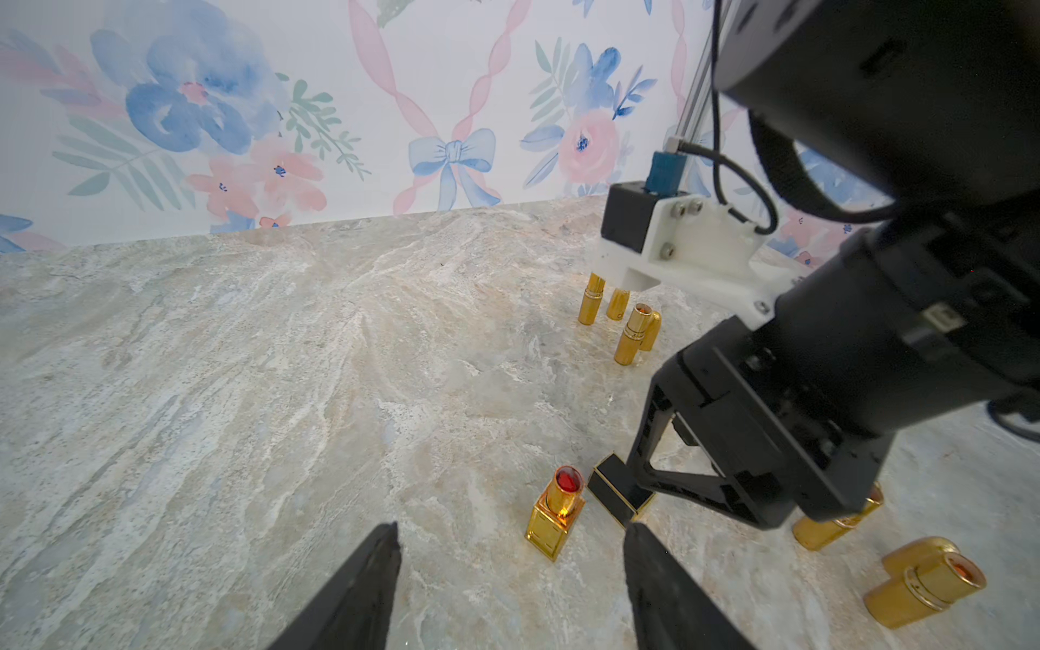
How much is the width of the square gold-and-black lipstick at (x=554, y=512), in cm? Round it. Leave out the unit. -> 2
